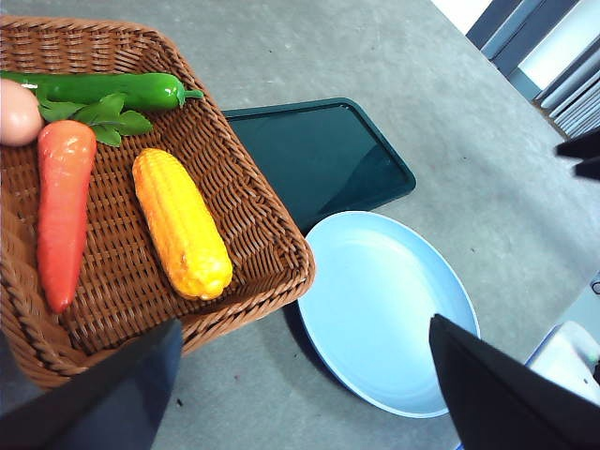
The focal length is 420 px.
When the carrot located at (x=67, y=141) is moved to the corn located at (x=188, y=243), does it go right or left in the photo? right
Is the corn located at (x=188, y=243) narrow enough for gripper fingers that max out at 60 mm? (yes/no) Yes.
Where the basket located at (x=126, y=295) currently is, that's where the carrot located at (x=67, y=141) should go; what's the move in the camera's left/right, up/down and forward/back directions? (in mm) 42 right, then 109 down, then 1 back
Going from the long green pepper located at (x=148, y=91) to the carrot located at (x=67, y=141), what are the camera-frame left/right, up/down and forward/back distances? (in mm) 36 left, then 53 down, then 56 back
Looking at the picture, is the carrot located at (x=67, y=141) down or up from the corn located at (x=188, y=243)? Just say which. up
